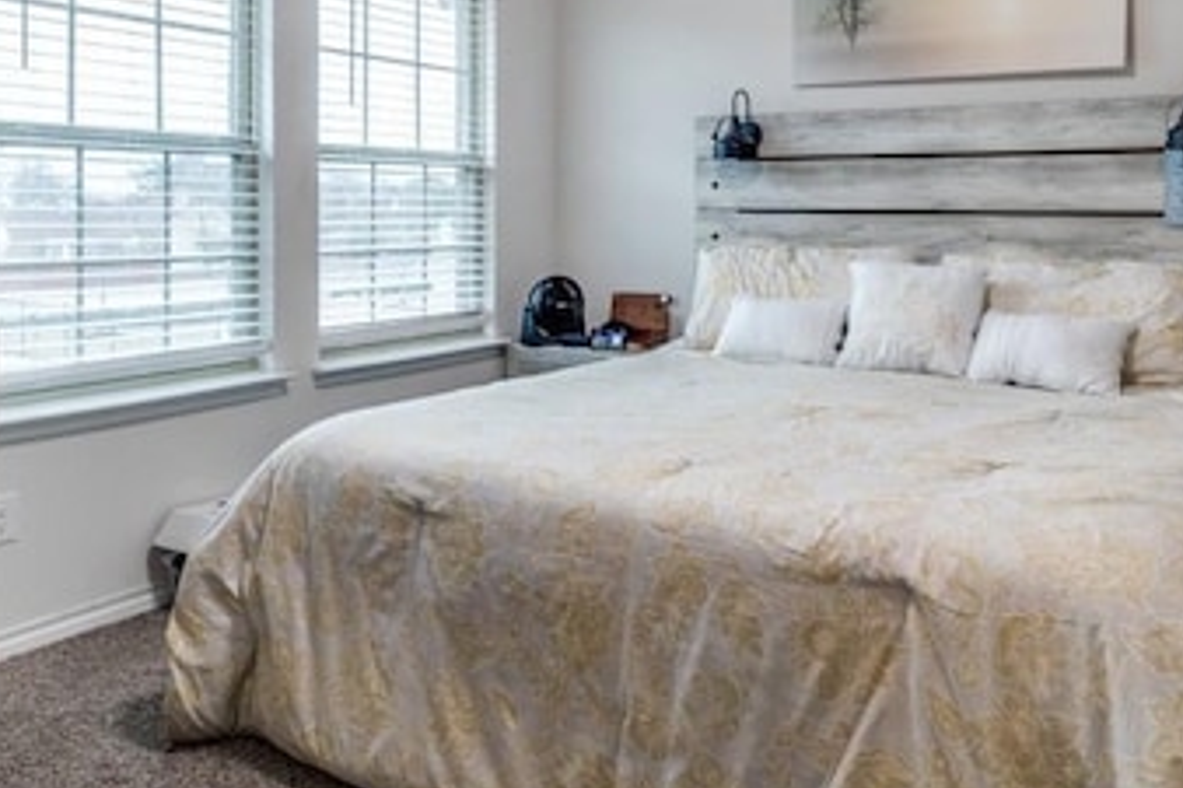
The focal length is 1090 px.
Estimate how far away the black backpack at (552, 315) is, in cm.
440.6
